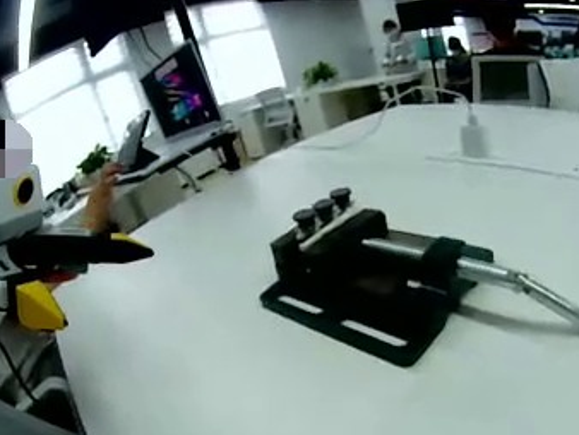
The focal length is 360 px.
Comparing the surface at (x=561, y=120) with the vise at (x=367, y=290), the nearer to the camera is the vise at (x=367, y=290).
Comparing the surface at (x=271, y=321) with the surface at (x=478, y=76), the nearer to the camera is the surface at (x=271, y=321).
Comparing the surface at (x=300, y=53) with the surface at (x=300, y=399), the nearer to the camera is the surface at (x=300, y=399).
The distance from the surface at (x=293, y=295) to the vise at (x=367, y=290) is 0.08 metres.
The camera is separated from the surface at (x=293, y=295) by 0.29 metres.
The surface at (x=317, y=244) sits 0.27 metres from the camera.
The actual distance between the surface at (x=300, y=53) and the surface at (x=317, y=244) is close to 5.41 metres.
